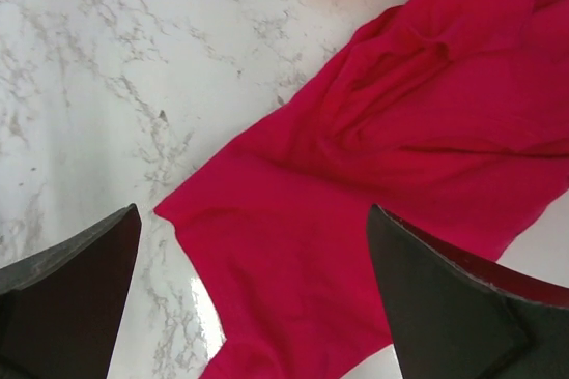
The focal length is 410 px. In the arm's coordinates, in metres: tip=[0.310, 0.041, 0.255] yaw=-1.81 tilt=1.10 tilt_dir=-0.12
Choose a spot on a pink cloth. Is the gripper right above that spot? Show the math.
Pink cloth: at (448, 118)
Where the gripper would land: (311, 237)
Gap right in the picture ≈ 0.121 m
Gap up in the picture ≈ 0.098 m
Picture right, in the arm's axes = (cos(yaw), sin(yaw)) = (cos(-1.81), sin(-1.81)) = (-0.237, -0.972)
Picture up, in the arm's axes = (-sin(yaw), cos(yaw)) = (0.972, -0.237)
Move = gap right * picture right + gap up * picture up = 0.121 * (-0.237, -0.972) + 0.098 * (0.972, -0.237) = (0.067, -0.141) m
Goal = tip + move = (0.310, 0.041) + (0.067, -0.141) = (0.377, -0.100) m
Distance to move = sqrt(0.067^2 + (-0.141)^2) = 0.156 m
Lined up (within 0.02 m)? 0.156 >= 0.02, so no
